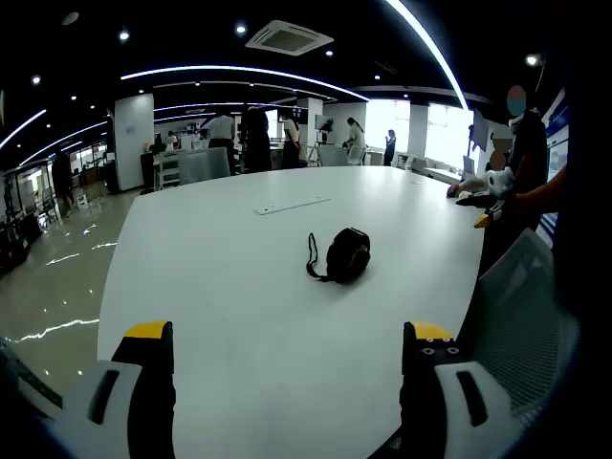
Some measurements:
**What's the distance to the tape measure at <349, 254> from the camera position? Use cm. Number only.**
33

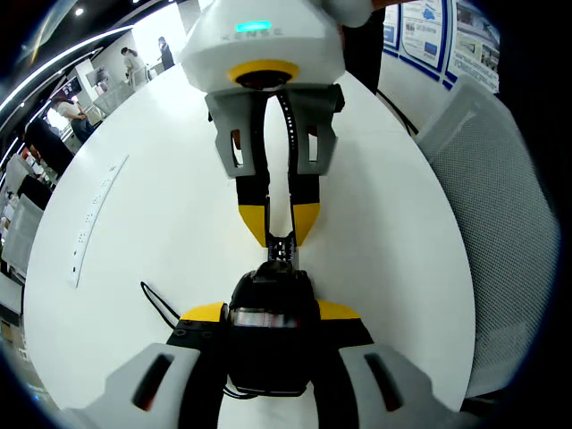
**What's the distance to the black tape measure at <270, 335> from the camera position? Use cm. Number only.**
7

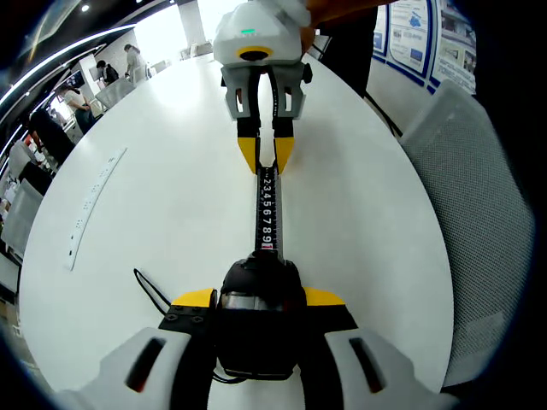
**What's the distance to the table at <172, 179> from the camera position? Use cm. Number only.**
24

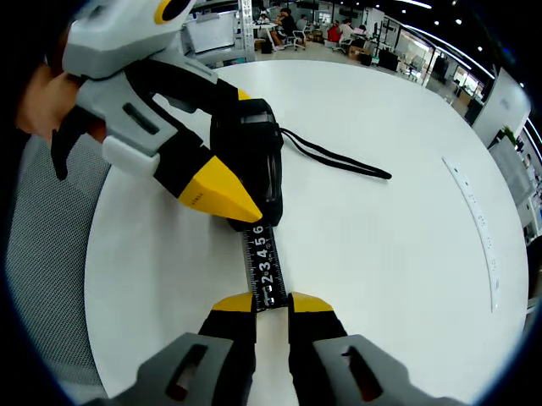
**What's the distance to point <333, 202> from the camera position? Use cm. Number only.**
16

